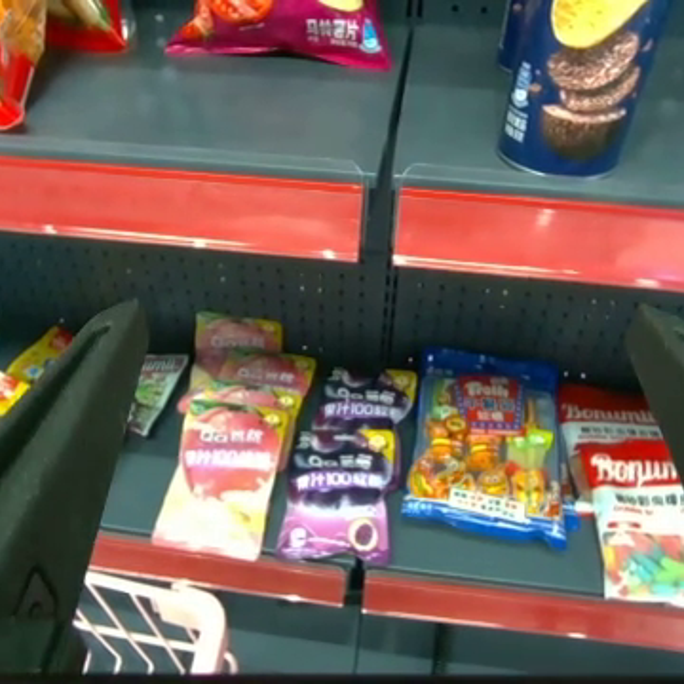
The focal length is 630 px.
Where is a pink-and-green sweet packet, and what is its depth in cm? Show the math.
Position in the image: (327, 29)
Opposite edges: (175, 35), (382, 35)
Apparent size = 382 - 175 = 207 px
Actual size: about 15.5 cm
Distance from the camera = focal length * actual size / apparent size = 630 * 15.5 / 207 = 47.2 cm
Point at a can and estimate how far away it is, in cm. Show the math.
Position in the image: (588, 48)
Opposite edges: (516, 70), (637, 93)
Apparent size = sqrt((637 - 516)^2 + (93 - 70)^2) = 123 px
Actual size: about 5.9 cm
Distance from the camera = focal length * actual size / apparent size = 630 * 5.9 / 123 = 30.2 cm
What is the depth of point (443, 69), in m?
0.452
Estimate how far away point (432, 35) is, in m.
0.508
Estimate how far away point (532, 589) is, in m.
0.583
